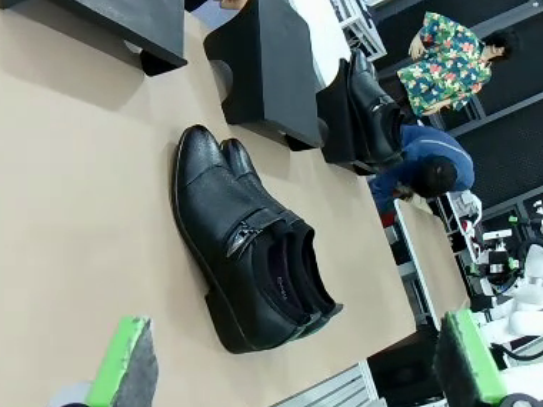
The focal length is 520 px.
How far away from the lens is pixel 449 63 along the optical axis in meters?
3.161

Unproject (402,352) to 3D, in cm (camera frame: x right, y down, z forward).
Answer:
(63.3, 73.4, 241.7)

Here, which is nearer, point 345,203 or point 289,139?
point 289,139

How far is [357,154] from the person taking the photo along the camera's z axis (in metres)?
1.150

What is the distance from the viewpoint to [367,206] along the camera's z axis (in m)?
1.267

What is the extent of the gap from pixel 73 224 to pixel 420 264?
72.09 inches

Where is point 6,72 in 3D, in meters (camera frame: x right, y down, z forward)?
(-0.235, -0.113, 0.406)

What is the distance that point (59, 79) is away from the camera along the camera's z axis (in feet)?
1.532

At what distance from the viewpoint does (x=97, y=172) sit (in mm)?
473

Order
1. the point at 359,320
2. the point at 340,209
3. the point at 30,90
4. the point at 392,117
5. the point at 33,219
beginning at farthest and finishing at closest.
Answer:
the point at 392,117
the point at 340,209
the point at 359,320
the point at 30,90
the point at 33,219

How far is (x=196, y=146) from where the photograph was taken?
58.5cm

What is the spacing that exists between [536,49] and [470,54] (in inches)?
59.54

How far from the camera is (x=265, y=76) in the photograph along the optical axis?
2.444 ft

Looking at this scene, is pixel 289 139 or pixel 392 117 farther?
pixel 392 117

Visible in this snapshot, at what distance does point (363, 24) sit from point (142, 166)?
13.410 ft

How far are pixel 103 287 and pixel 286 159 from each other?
20.94 inches

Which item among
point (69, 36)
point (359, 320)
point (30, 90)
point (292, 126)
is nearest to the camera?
point (30, 90)

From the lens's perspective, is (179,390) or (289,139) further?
(289,139)

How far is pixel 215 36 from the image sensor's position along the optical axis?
78.9cm

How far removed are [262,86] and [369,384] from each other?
2.714ft

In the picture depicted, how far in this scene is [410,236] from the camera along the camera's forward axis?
2093 millimetres

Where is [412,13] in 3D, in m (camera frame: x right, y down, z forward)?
(1.347, -1.831, 4.637)

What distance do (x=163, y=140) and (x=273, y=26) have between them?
12.40 inches
